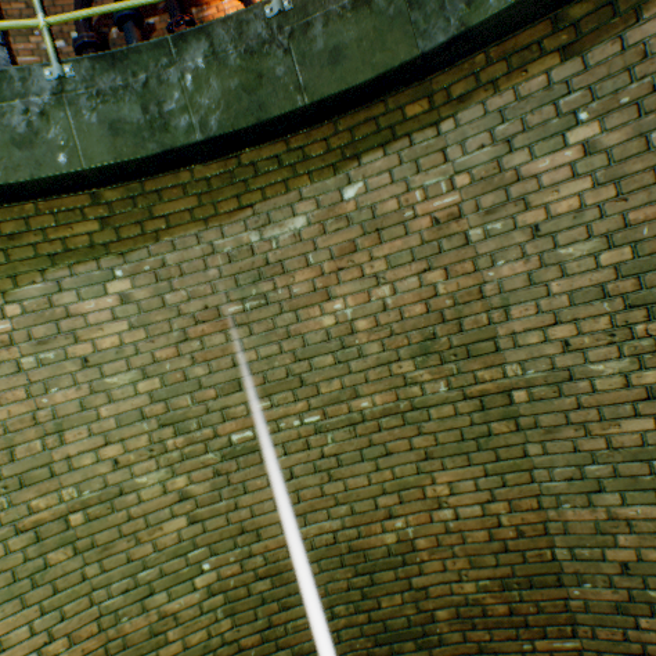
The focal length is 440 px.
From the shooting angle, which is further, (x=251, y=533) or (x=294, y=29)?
(x=251, y=533)

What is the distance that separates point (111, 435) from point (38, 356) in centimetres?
72

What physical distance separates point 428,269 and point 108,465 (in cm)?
258

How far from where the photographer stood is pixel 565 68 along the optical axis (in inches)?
105

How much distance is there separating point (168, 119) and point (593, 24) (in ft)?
8.24

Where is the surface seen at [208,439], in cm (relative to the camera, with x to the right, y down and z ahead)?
(-87, 81, 314)

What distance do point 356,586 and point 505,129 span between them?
3.28 m

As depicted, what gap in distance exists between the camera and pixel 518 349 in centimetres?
296

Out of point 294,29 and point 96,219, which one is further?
point 96,219

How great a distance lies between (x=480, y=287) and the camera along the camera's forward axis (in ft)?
9.84

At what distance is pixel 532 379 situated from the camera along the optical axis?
9.67ft

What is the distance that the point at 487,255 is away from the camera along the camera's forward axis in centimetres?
296

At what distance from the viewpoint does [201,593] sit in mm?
3084

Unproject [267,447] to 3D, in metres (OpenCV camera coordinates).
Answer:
(-0.45, 0.88, 3.20)

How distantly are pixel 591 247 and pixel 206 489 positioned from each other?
9.72ft

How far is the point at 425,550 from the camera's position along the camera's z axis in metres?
3.21

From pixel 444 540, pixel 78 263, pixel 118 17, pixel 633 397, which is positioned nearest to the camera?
pixel 633 397

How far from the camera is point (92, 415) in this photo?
116 inches

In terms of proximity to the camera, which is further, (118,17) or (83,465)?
(118,17)

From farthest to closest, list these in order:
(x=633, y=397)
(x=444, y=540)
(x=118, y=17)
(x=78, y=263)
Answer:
(x=118, y=17) > (x=444, y=540) > (x=78, y=263) > (x=633, y=397)

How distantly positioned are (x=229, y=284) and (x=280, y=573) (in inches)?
85.1

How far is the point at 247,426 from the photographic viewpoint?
10.5 ft

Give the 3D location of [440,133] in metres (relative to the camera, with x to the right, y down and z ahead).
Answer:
(0.73, -1.26, 2.98)
